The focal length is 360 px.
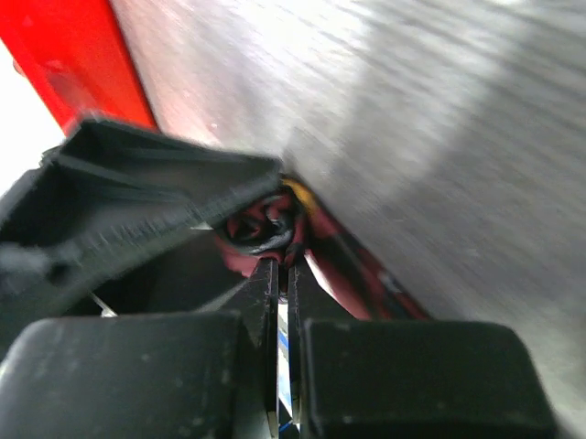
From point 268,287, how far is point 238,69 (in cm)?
8.8

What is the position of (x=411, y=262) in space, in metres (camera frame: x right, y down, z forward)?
(0.035, 0.013, 0.107)

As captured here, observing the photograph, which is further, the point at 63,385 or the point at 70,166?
the point at 70,166

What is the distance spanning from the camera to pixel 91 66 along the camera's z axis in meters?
0.278

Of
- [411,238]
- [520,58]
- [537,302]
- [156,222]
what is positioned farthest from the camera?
[156,222]

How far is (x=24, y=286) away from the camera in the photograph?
0.343 ft

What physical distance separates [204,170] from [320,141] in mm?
51

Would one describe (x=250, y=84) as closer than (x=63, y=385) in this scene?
No

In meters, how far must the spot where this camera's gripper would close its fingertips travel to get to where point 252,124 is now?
0.061

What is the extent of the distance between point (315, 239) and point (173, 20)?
0.126 metres

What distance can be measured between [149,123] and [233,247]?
0.827ft

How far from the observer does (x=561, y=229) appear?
0.063 metres

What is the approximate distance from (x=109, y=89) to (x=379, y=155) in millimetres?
287

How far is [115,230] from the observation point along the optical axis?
0.414 feet

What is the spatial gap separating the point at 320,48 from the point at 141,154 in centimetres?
9.1

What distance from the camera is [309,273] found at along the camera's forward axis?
0.389 ft

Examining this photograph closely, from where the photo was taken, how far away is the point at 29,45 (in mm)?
241

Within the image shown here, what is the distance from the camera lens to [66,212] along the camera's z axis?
0.133 meters

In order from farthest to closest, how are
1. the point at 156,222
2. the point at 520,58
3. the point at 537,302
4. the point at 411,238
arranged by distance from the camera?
the point at 156,222 > the point at 411,238 > the point at 537,302 > the point at 520,58

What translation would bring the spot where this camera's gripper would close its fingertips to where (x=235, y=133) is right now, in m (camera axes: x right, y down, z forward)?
(-0.026, -0.061, 0.030)

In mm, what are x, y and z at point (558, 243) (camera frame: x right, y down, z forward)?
(48, 4, 65)

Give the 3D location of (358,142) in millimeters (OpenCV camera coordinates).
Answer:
(18, -21, 100)

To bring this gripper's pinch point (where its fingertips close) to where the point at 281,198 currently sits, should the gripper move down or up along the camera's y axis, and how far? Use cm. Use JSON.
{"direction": "up", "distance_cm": 2.6}

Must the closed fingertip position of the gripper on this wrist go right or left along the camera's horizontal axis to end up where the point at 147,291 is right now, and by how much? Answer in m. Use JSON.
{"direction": "left", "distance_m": 0.068}

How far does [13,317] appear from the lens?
10.4cm

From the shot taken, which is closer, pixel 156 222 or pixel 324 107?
pixel 324 107

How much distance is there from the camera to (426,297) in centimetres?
11.0
